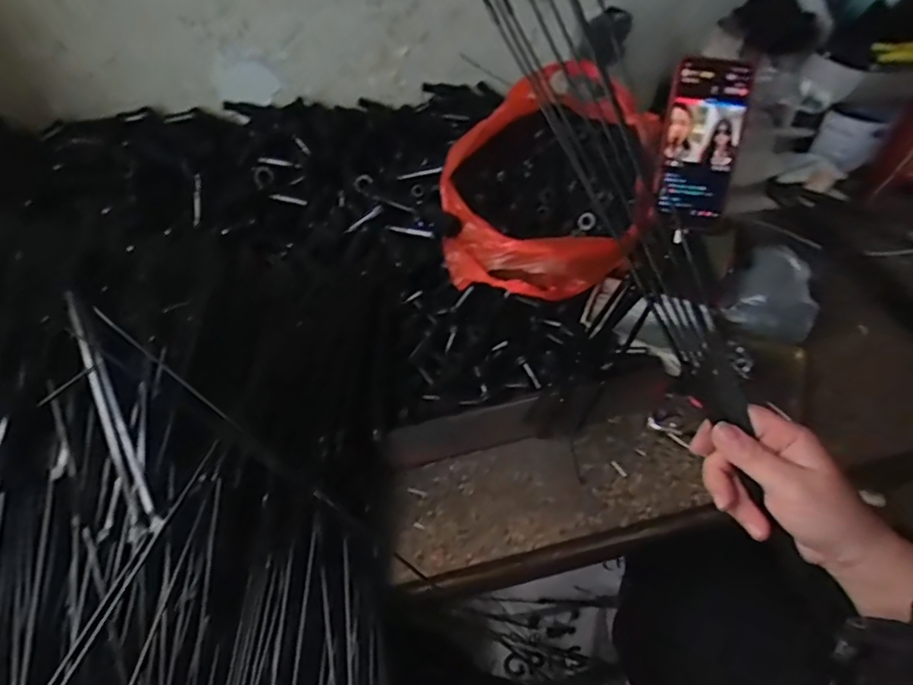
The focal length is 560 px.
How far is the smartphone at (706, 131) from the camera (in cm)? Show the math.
Opposite edges: (717, 58), (683, 227)
True size across the line of sight: about 17.4 cm
Size in pixels = sqrt((717 - 683)^2 + (227 - 58)^2) = 172 px
Distance from the camera = focal length * true size / size in pixels = 560 * 17.4 / 172 = 56.7 cm
